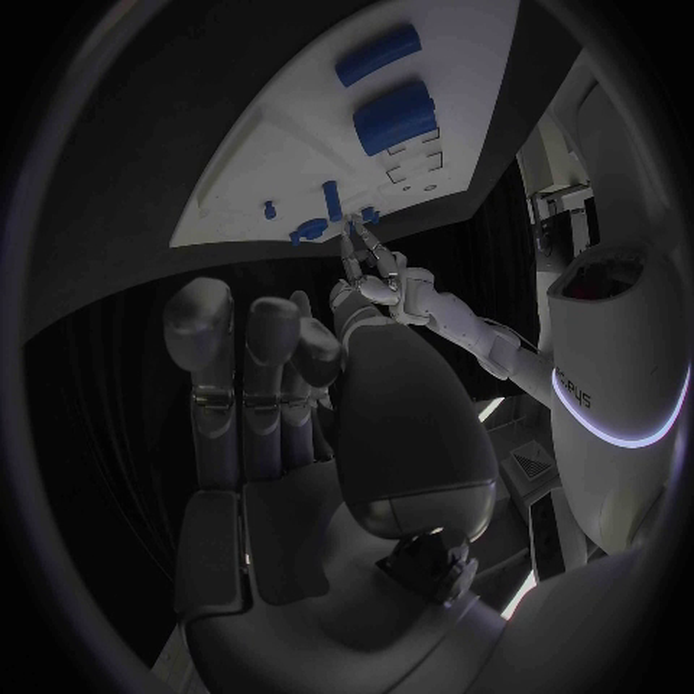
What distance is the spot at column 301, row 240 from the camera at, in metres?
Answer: 0.442 metres
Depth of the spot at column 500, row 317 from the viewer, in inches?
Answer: 46.7 inches
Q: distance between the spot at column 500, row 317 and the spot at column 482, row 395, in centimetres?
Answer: 52.4 centimetres
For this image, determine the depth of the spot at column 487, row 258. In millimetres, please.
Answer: 1144 millimetres
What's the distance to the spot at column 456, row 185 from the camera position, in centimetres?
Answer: 29.4 centimetres
